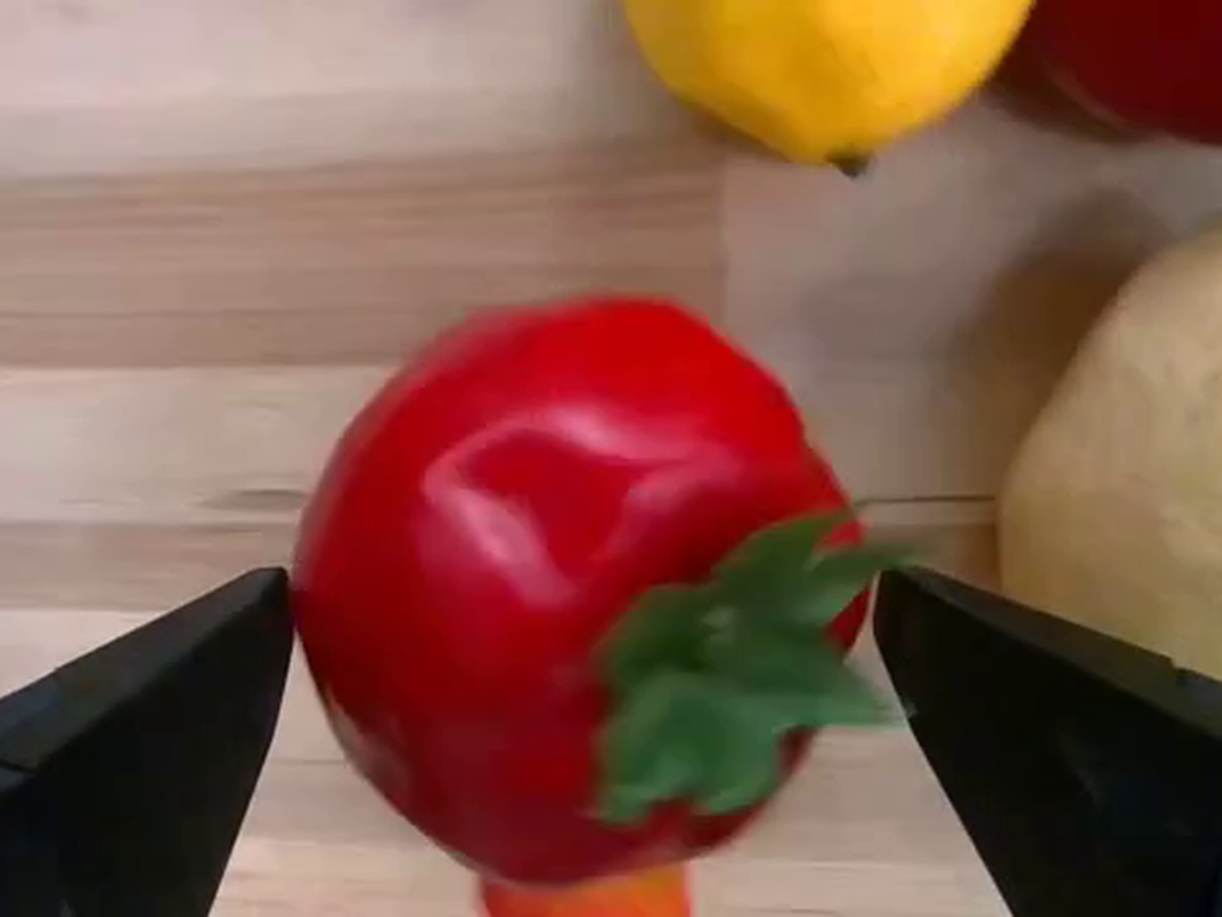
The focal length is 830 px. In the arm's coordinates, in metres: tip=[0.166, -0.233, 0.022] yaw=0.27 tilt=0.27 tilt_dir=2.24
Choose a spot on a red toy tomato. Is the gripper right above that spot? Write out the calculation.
Red toy tomato: at (576, 701)
Spot straight below the gripper: (601, 603)
Offset right in the picture: about -0.003 m
Offset up in the picture: about -0.006 m
Picture right, in the arm's axes = (cos(yaw), sin(yaw)) = (cos(0.27), sin(0.27)) = (0.964, 0.267)
Picture up, in the arm's axes = (-sin(yaw), cos(yaw)) = (-0.267, 0.964)
Move = offset right * picture right + offset up * picture up = -0.003 * (0.964, 0.267) + (-0.006) * (-0.267, 0.964) = (-0.001, -0.007) m
Goal = tip + move = (0.166, -0.233) + (-0.001, -0.007) = (0.165, -0.240) m
Length of the move = sqrt((-0.001)^2 + (-0.007)^2) = 0.007 m
Lined up (within 0.02 m)? 0.007 < 0.02, so yes
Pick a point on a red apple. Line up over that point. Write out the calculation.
Red apple: at (1187, 67)
Spot straight below the gripper: (601, 603)
Offset right in the picture: about 0.068 m
Offset up in the picture: about 0.066 m
Picture right, in the arm's axes = (cos(yaw), sin(yaw)) = (cos(0.27), sin(0.27)) = (0.964, 0.267)
Picture up, in the arm's axes = (-sin(yaw), cos(yaw)) = (-0.267, 0.964)
Move = offset right * picture right + offset up * picture up = 0.068 * (0.964, 0.267) + 0.066 * (-0.267, 0.964) = (0.048, 0.082) m
Goal = tip + move = (0.166, -0.233) + (0.048, 0.082) = (0.214, -0.151) m
Length of the move = sqrt(0.048^2 + 0.082^2) = 0.095 m
Already lined up (within 0.02 m)? 0.095 >= 0.02, so no
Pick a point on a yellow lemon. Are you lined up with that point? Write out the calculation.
Yellow lemon: at (826, 75)
Spot straight below the gripper: (601, 603)
Offset right in the picture: about 0.025 m
Offset up in the picture: about 0.065 m
Picture right, in the arm's axes = (cos(yaw), sin(yaw)) = (cos(0.27), sin(0.27)) = (0.964, 0.267)
Picture up, in the arm's axes = (-sin(yaw), cos(yaw)) = (-0.267, 0.964)
Move = offset right * picture right + offset up * picture up = 0.025 * (0.964, 0.267) + 0.065 * (-0.267, 0.964) = (0.007, 0.069) m
Goal = tip + move = (0.166, -0.233) + (0.007, 0.069) = (0.173, -0.164) m
Length of the move = sqrt(0.007^2 + 0.069^2) = 0.069 m
Lined up (within 0.02 m)? 0.069 >= 0.02, so no
